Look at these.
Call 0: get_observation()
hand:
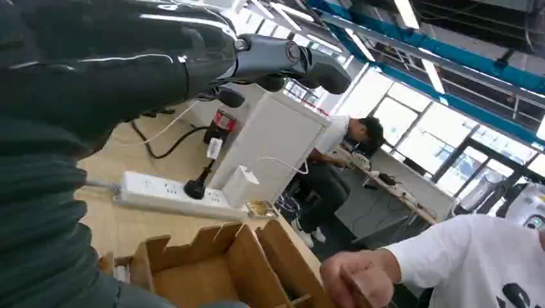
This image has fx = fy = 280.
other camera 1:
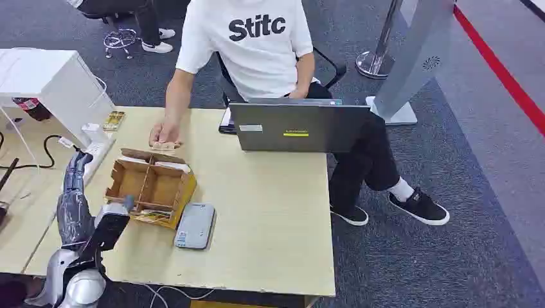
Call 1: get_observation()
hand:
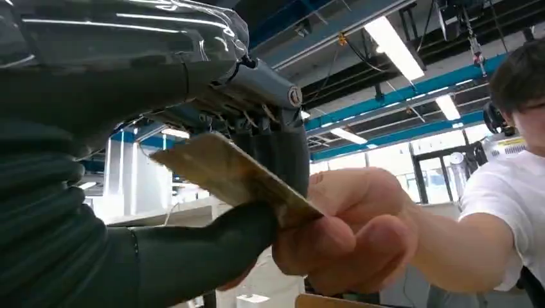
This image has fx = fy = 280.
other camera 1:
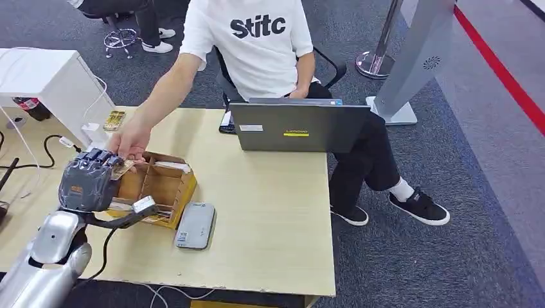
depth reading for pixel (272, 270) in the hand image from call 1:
49 centimetres.
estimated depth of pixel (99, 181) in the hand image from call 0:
37 centimetres.
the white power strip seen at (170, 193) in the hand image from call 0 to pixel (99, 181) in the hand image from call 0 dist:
9 centimetres.
